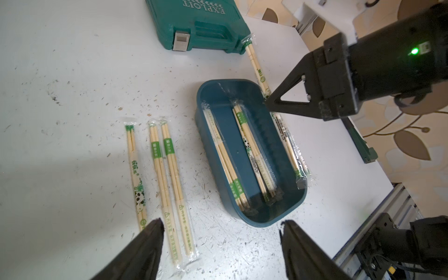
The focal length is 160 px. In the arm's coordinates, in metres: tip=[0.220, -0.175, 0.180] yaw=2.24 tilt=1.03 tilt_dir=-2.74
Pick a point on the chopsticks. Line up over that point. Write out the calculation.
Chopsticks: at (254, 149)
Spot straight below the gripper: (177, 229)
Error right in the image ≈ 0.139 m
Error up in the image ≈ 0.141 m
Image right, in the arm's axes = (cos(yaw), sin(yaw)) = (cos(2.24), sin(2.24)) = (-0.620, 0.784)
Image up, in the arm's axes = (-sin(yaw), cos(yaw)) = (-0.784, -0.620)
Move = error right × image right + error up × image up = 0.139 × (-0.620, 0.784) + 0.141 × (-0.784, -0.620) = (-0.197, 0.022) m
New position = tip + move = (0.220, -0.175) + (-0.197, 0.022) = (0.023, -0.153) m
Distance to move = √((-0.197)² + 0.022²) = 0.198 m
Lined up already (within 0.02 m)? 0.198 ≥ 0.02, so no
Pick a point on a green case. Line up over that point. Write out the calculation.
Green case: at (208, 26)
Spot straight below the gripper: (177, 229)
Error right in the image ≈ 0.010 m
Error up in the image ≈ 0.414 m
Image right, in the arm's axes = (cos(yaw), sin(yaw)) = (cos(2.24), sin(2.24)) = (-0.620, 0.784)
Image up, in the arm's axes = (-sin(yaw), cos(yaw)) = (-0.784, -0.620)
Move = error right × image right + error up × image up = 0.010 × (-0.620, 0.784) + 0.414 × (-0.784, -0.620) = (-0.331, -0.249) m
New position = tip + move = (0.220, -0.175) + (-0.331, -0.249) = (-0.111, -0.424) m
Distance to move = √((-0.331)² + (-0.249)²) = 0.414 m
Lined up already (within 0.02 m)? 0.414 ≥ 0.02, so no
